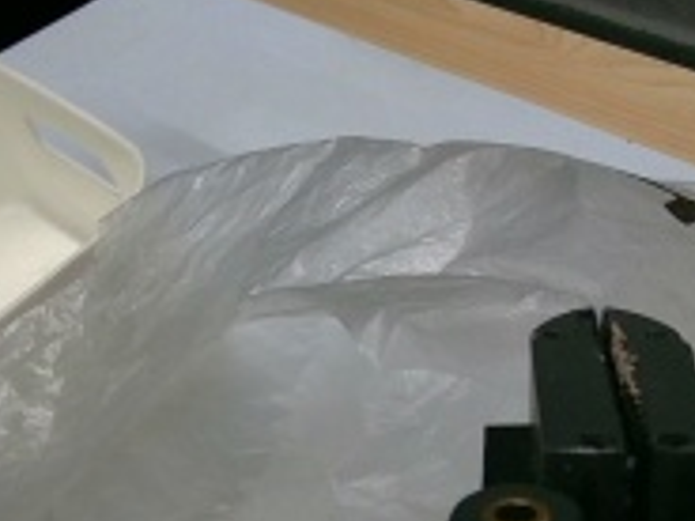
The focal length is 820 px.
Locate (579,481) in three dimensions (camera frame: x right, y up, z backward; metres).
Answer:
(0.021, -0.021, -0.073)

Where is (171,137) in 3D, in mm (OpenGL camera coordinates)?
(-94, 68, -492)

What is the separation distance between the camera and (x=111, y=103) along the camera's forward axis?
1.738 ft

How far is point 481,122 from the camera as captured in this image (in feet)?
1.446

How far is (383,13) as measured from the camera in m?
0.576

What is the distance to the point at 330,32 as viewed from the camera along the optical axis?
53.7cm

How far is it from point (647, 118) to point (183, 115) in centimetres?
26.5

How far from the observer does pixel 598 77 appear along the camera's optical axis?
0.476 m

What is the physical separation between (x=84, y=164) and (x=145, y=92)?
138 millimetres

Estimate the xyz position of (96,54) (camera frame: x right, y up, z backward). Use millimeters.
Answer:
(-154, 130, -575)

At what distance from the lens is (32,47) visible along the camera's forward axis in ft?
1.967

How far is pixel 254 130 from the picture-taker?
481 mm

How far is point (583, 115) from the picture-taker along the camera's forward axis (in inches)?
17.85

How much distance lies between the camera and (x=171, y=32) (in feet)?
1.890
